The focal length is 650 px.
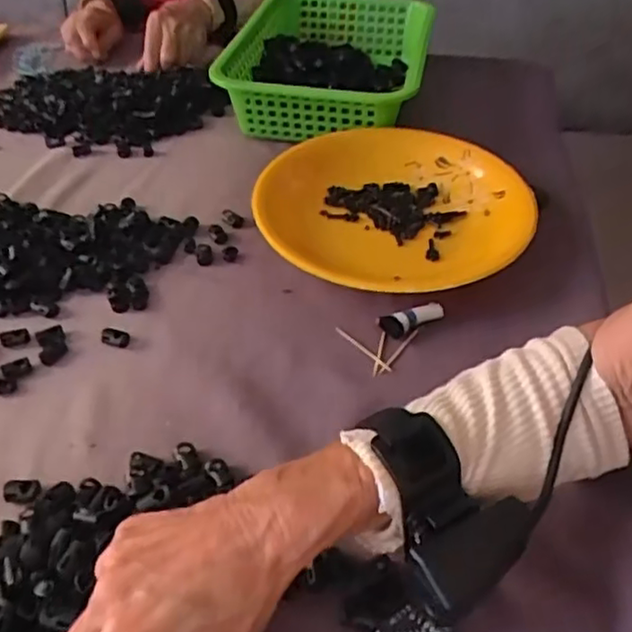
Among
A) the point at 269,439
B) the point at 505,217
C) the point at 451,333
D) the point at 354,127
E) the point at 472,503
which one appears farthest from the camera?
the point at 354,127

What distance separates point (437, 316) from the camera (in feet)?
1.67

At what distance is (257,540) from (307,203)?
1.204 ft

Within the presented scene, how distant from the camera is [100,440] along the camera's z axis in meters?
0.44

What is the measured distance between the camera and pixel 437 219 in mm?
604

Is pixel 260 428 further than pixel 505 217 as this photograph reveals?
No

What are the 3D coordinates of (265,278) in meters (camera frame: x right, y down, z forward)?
(-0.043, -0.032, 0.554)

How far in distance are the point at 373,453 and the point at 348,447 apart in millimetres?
15

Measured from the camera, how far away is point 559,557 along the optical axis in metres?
0.37

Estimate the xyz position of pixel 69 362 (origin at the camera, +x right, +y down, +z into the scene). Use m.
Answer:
(-0.183, 0.034, 0.490)

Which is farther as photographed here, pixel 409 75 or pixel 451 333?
pixel 409 75

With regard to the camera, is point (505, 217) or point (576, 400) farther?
point (505, 217)

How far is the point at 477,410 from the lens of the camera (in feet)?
1.12

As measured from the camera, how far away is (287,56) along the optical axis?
2.411ft

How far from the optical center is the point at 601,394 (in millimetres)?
346

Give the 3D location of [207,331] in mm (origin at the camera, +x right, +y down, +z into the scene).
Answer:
(-84, 12, 507)

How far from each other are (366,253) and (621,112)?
55.39 inches

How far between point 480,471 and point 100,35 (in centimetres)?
83.3

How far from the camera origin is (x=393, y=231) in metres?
0.59

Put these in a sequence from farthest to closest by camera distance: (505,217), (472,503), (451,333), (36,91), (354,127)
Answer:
1. (36,91)
2. (354,127)
3. (505,217)
4. (451,333)
5. (472,503)

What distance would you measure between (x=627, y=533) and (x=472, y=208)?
329 millimetres

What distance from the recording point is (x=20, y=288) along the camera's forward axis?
0.53 m

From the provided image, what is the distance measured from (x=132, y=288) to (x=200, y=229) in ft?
0.30
